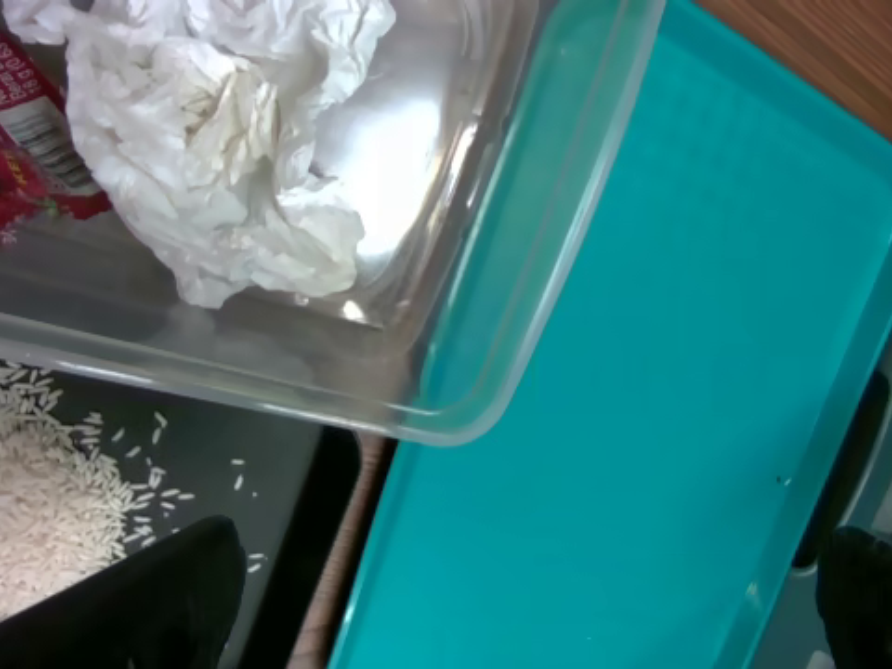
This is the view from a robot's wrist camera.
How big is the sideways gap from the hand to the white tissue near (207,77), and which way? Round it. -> Something like 10 cm left.
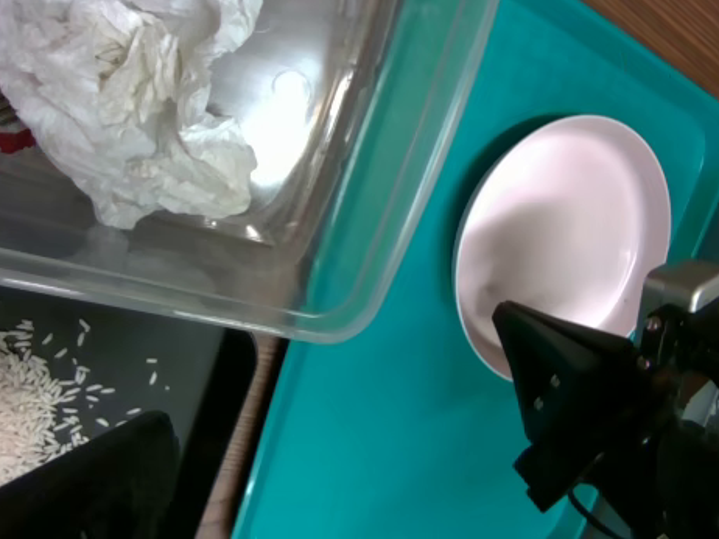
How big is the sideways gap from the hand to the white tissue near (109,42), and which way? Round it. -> Something like 11 cm left.
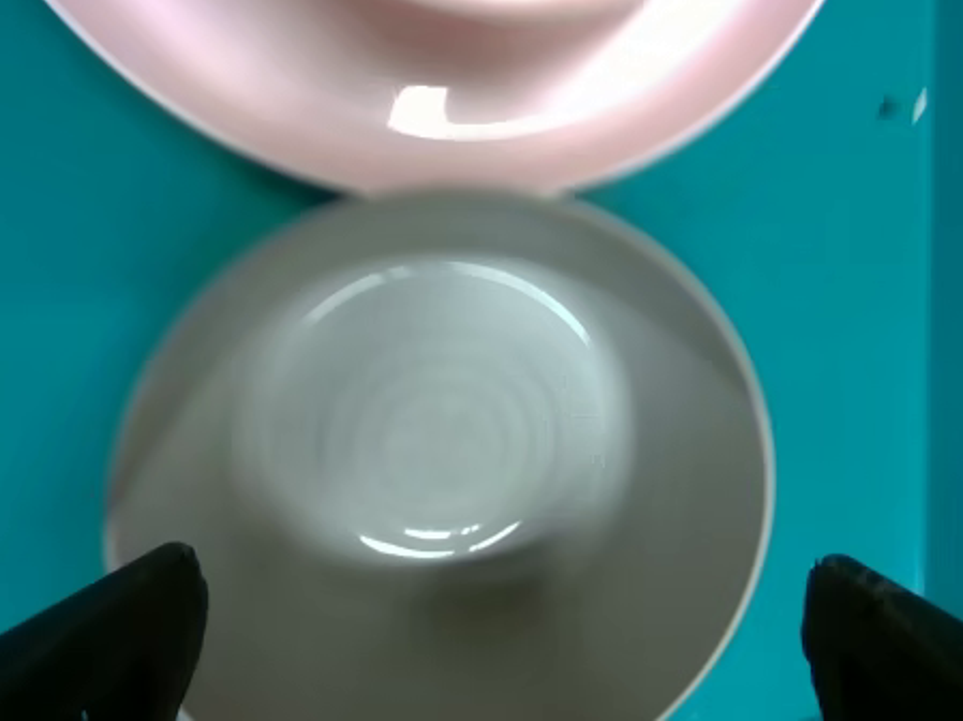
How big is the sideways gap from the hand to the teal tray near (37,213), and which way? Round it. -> Something like 10 cm left.
